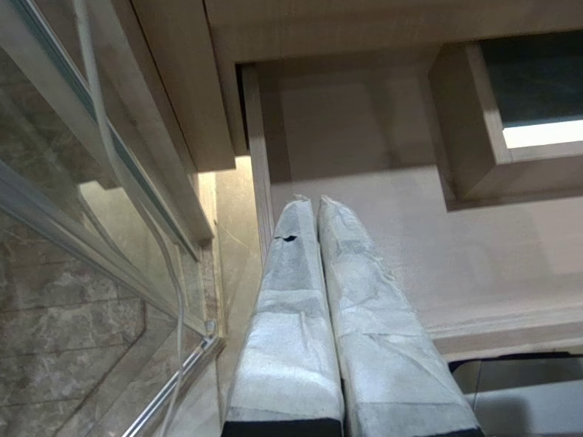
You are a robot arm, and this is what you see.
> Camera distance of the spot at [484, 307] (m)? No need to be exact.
Somewhere near 0.60m.
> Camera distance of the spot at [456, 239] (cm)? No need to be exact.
Estimated at 63cm.
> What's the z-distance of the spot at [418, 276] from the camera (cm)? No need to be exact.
The spot at [418, 276] sits about 61cm away.
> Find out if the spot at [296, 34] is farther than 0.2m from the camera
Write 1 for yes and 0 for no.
1
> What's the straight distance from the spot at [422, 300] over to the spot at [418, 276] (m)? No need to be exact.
~0.03m
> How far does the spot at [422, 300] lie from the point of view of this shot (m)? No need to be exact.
0.60m or so.
